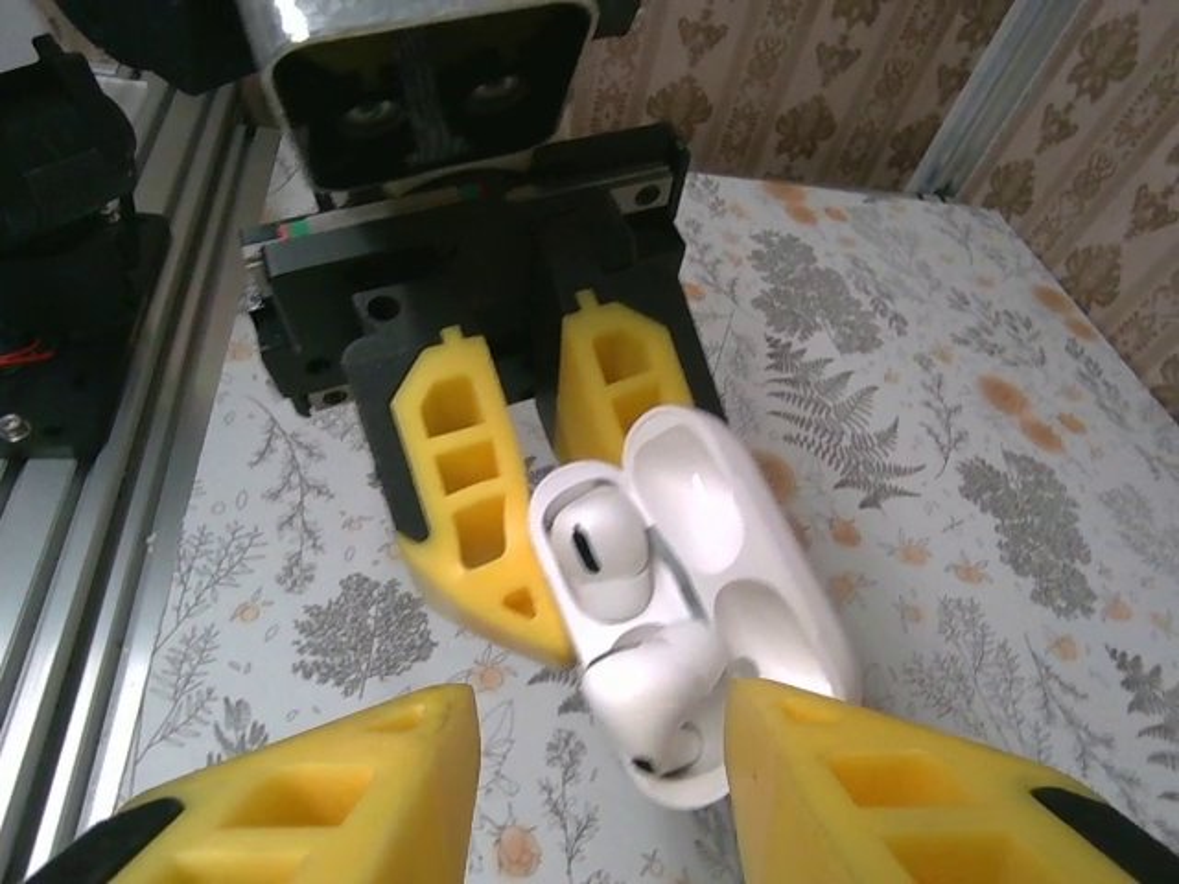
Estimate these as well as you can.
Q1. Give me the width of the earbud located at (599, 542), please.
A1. I'd say 1.5 centimeters.

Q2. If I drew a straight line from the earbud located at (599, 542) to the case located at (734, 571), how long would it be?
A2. I'd say 2.2 centimeters.

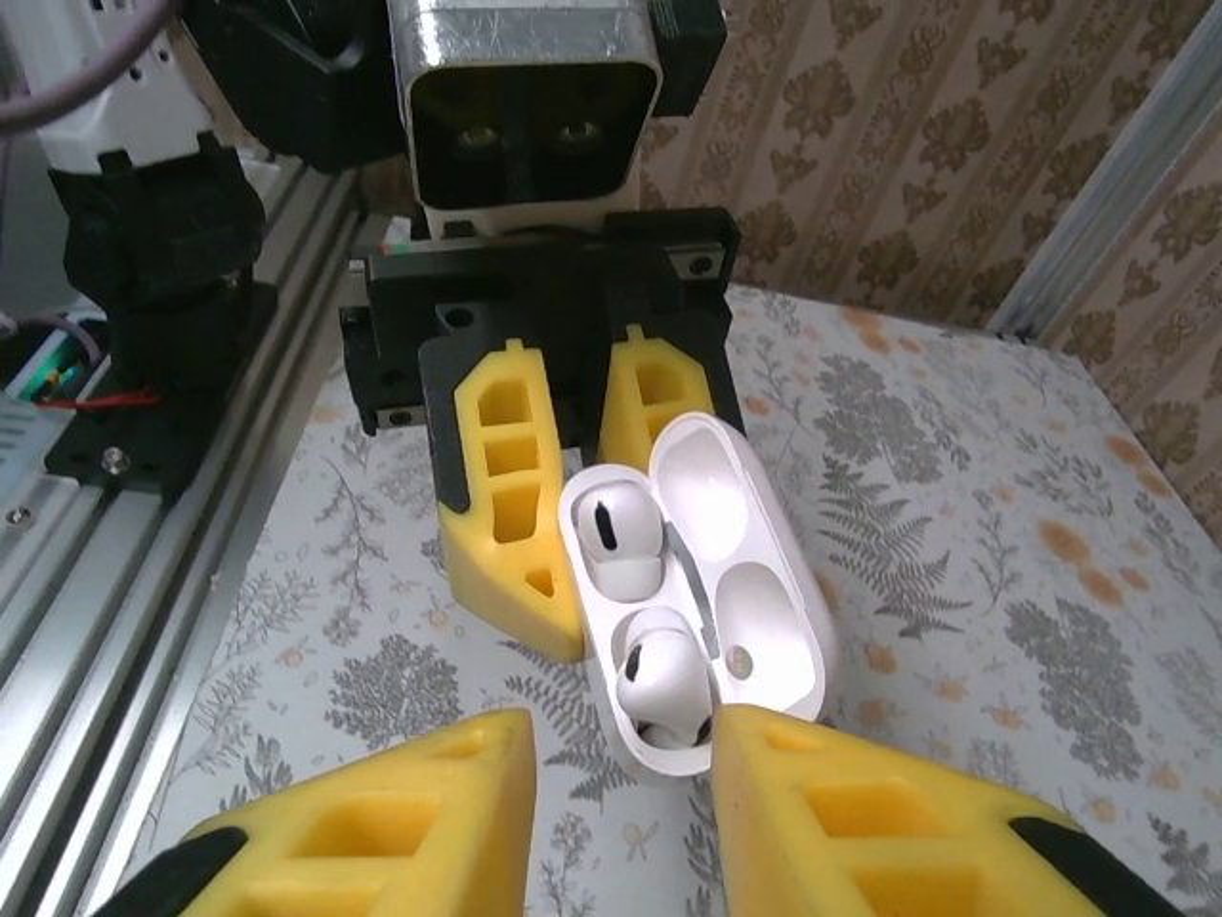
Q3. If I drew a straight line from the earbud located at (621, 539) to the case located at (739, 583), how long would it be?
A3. I'd say 2.2 centimeters.

